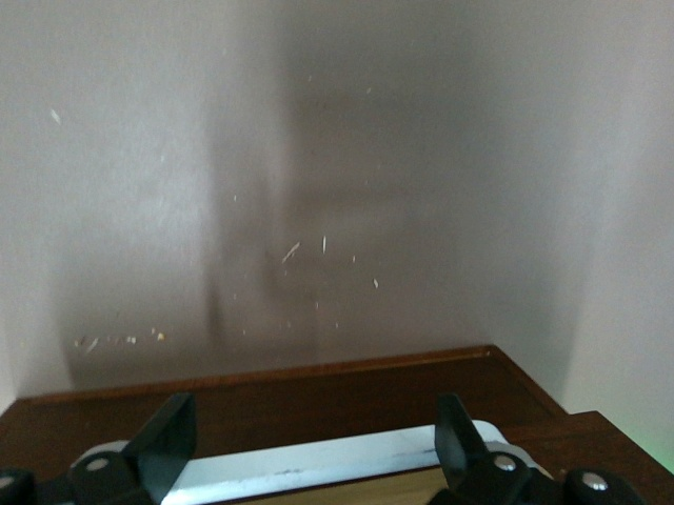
### Estimate the distance between the camera and pixel (125, 312). Report lengths in cm.
26.3

### At which pixel can you see the white handle, and how far away, in cm? Don't guess: give "missing" if it isn't shown.
(317, 469), 15.0 centimeters

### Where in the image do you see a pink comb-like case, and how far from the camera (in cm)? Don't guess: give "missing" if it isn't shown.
missing

